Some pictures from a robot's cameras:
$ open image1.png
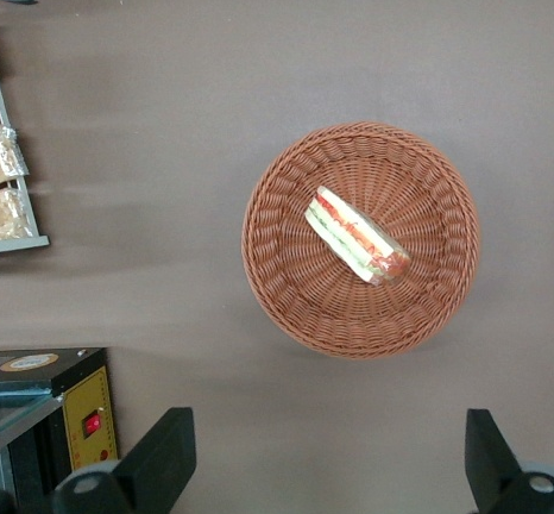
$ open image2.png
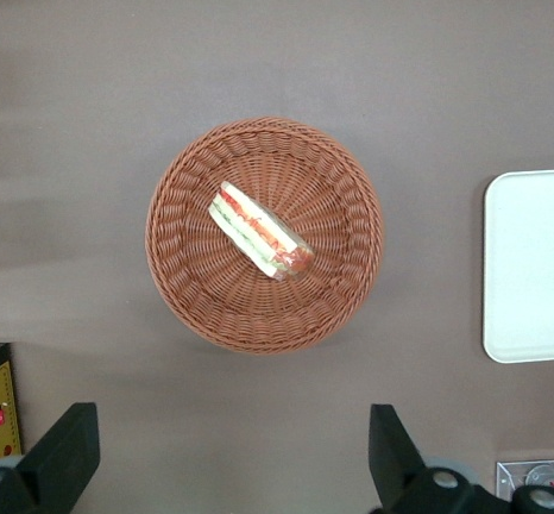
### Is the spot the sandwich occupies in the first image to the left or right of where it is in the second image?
right

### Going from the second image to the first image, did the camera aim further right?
no

